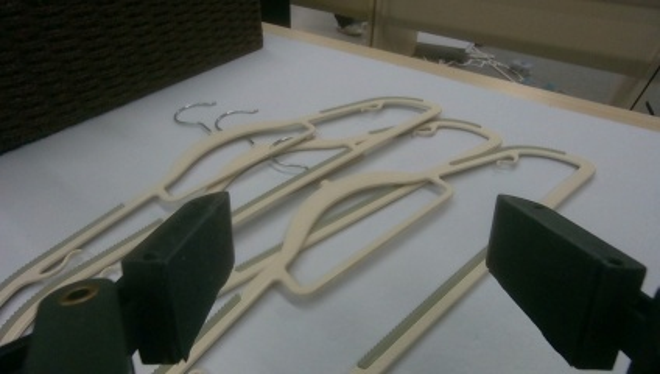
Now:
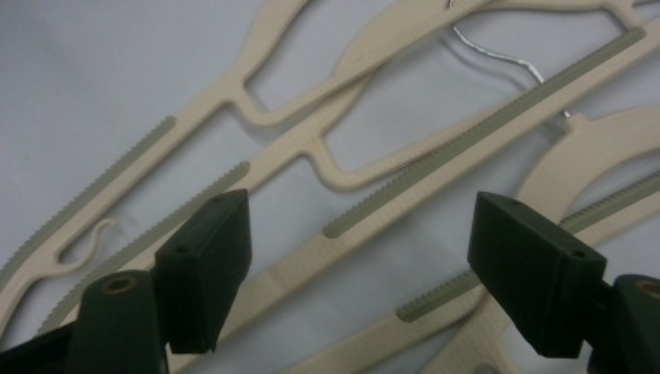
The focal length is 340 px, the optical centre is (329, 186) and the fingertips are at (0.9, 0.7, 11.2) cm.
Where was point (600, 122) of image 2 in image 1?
[334, 182]
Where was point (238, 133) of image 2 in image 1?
[159, 210]
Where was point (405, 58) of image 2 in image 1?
[252, 172]
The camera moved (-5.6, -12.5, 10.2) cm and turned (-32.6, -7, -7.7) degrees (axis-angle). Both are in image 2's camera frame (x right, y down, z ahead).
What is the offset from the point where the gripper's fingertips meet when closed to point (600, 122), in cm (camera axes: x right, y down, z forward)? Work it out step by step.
Match in image 1: (334, 182)
Lens distortion: small
Corrected for the turn = (334, 182) rotated by (32.6, 7, 7.7) degrees = (398, -34)
Disparity in x = 398 − 600 = -202 px
Pixels from centre = 398 − 329 = 69 px
Depth = (focal length × move right − pixels from centre × move ahead) ÷ disparity = (340 × (-5.6) − 69 × 10.2) ÷ (-202) = (-1904 − 703.8) ÷ (-202) = -2607.8 ÷ (-202) = 12.9 cm
Right of the camera = (x − centre x) × depth ÷ focal length = (600 − 329) × 12.9 ÷ 340 = 10.3 cm
Down from the camera = (y − centre y) × depth ÷ focal length = (122 − 186) × 12.9 ÷ 340 = -2.4 cm
Offset = (right, down, depth) − fingertips = (10.3, -2.4, 12.9) − (0.9, 0.7, 11.2) = (9.4, -3.1, 1.7) cm
Between the fingers? no
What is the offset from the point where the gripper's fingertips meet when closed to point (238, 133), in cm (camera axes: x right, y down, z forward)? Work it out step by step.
Match in image 1: (159, 210)
Lens distortion: small
Corrected for the turn = (159, 210) rotated by (32.6, 7, 7.7) degrees = (200, -18)
Disparity in y = -18 − 133 = -151 px
Pixels from centre = -18 − 186 = -204 px
Depth = (focal length × move down − pixels from centre × move ahead) ÷ disparity = (340 × (-12.5) − (-204) × 10.2) ÷ (-151) = (-4250 − (-2080.8)) ÷ (-151) = -2169.2 ÷ (-151) = 14.4 cm
Right of the camera = (x − centre x) × depth ÷ focal length = (238 − 329) × 14.4 ÷ 340 = -3.9 cm
Down from the camera = (y − centre y) × depth ÷ focal length = (133 − 186) × 14.4 ÷ 340 = -2.2 cm
Offset = (right, down, depth) − fingertips = (-3.9, -2.2, 14.4) − (0.9, 0.7, 11.2) = (-4.8, -2.9, 3.2) cm
Between the fingers? no
